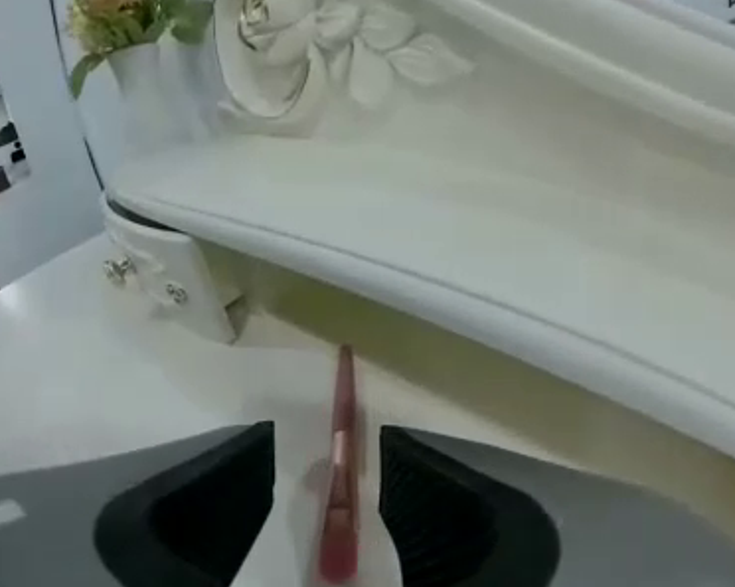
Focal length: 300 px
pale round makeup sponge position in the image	Can't see any pale round makeup sponge
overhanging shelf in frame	Yes
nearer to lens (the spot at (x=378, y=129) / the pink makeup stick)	The pink makeup stick
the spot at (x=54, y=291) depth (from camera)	20.2 cm
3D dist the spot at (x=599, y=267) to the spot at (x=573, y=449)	9.7 cm
